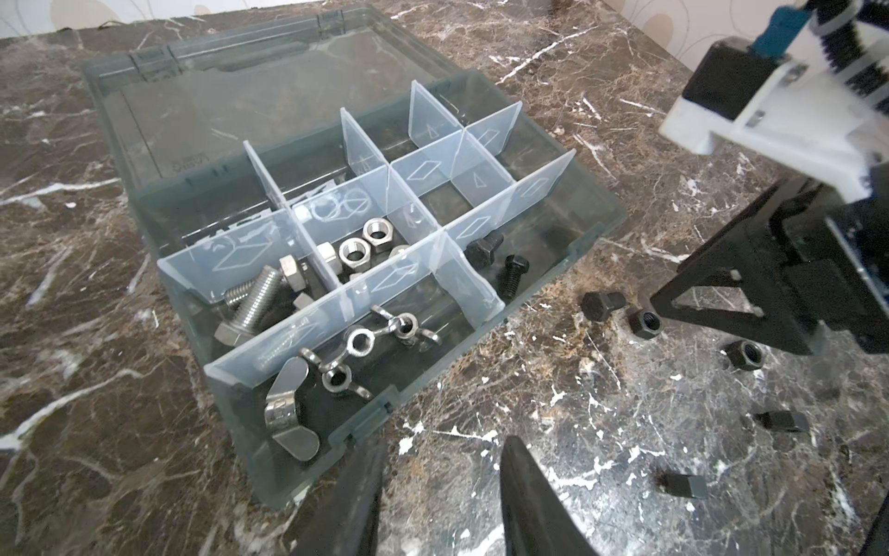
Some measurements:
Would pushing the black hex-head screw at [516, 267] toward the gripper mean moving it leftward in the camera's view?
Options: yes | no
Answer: yes
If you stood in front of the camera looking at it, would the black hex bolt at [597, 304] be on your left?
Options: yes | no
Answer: yes
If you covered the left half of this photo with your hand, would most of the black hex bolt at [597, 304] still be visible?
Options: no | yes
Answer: yes
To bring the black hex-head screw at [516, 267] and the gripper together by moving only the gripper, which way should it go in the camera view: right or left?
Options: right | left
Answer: right
